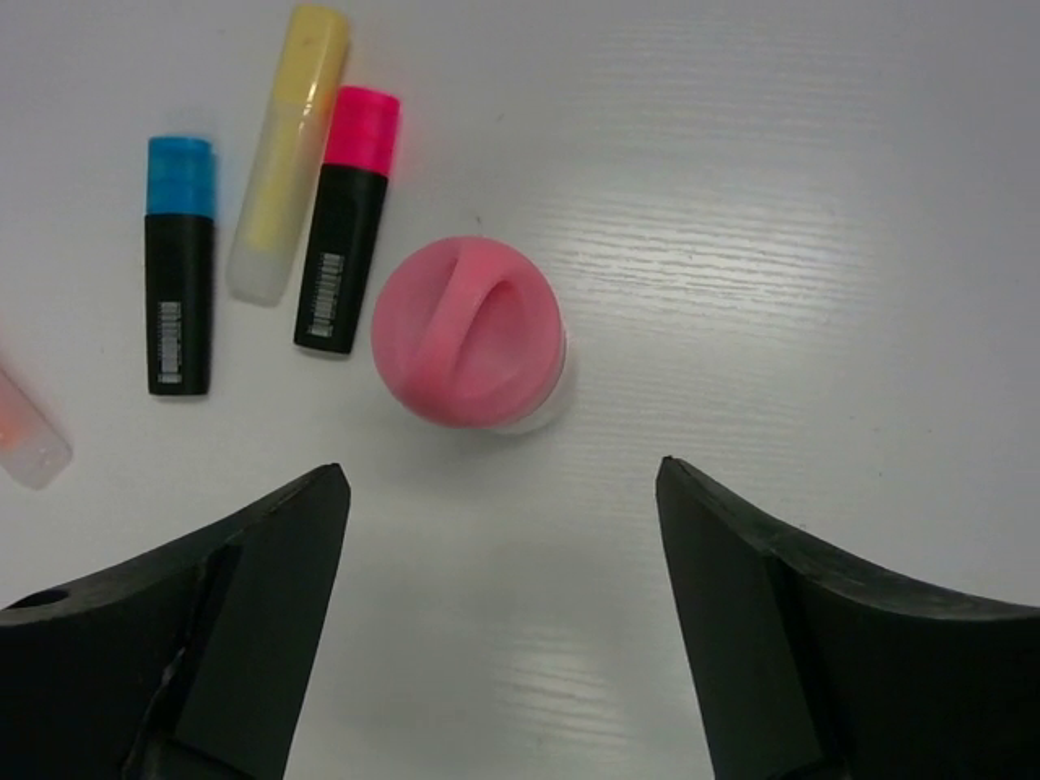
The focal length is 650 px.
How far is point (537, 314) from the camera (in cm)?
13.2
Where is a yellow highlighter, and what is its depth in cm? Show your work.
Pixel: (286, 161)
Edges: (258, 147), (318, 163)
Span in the image = √((318 - 258)² + (163 - 147)²) = 62 px
Real span ≈ 2.4 cm
Depth = focal length × real span / span in the image = 650 × 2.4 / 62 = 25.2 cm
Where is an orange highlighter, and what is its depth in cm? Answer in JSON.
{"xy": [34, 454], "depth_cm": 26.1}
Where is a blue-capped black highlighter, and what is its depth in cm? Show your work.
Pixel: (182, 163)
Edges: (180, 137), (180, 395)
Span in the image = 395 - 137 = 258 px
Real span ≈ 10.4 cm
Depth = focal length × real span / span in the image = 650 × 10.4 / 258 = 26.2 cm
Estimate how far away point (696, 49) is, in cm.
25.9
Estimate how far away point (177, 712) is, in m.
0.077
